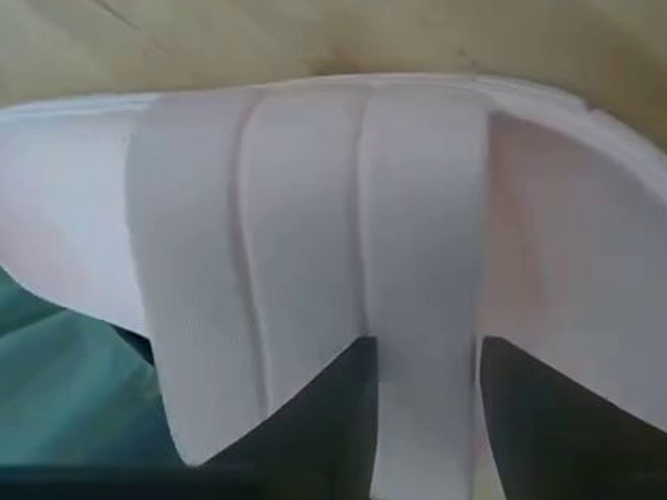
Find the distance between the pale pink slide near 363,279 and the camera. 11.8 centimeters
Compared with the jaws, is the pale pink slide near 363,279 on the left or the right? Left
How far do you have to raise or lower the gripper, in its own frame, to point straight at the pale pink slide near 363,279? Up 1.1 centimeters
